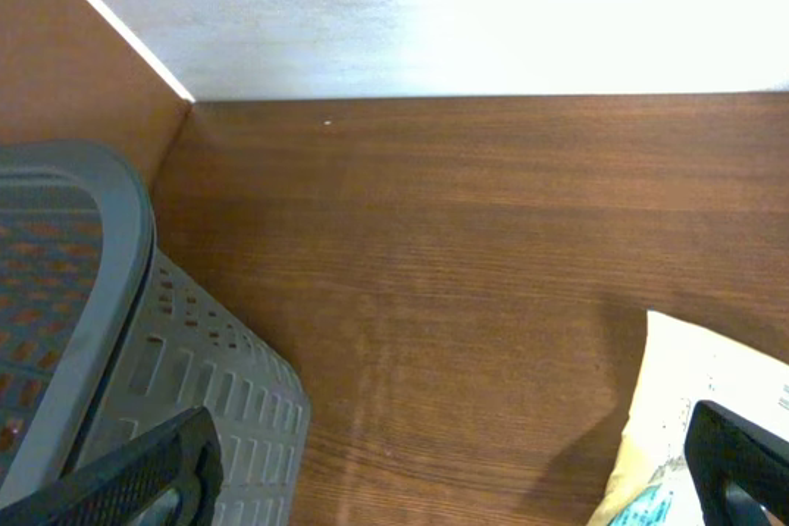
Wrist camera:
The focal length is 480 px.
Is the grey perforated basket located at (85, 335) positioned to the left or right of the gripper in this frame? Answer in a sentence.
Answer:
In the photo, the grey perforated basket located at (85, 335) is found to the left of the gripper.
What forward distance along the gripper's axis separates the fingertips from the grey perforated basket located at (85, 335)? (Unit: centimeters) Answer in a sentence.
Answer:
Measured along the approach axis, the fingertips are short of the grey perforated basket located at (85, 335) by 7.2 centimeters.
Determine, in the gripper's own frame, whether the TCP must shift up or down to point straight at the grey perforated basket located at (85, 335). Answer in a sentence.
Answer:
To aim directly at the grey perforated basket located at (85, 335), the end effector must shift, in its own frame, down.
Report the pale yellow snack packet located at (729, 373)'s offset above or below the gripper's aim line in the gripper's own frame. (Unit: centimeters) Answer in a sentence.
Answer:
For the arm to point straight at the pale yellow snack packet located at (729, 373), its up/down shift in the gripper's frame is 15.2 centimeters down.
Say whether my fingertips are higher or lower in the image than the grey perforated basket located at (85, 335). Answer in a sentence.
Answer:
In the image, the fingertips appear lower than the grey perforated basket located at (85, 335).
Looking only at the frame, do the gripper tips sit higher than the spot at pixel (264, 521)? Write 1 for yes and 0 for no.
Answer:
1.
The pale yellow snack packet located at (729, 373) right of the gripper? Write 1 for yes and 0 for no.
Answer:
1
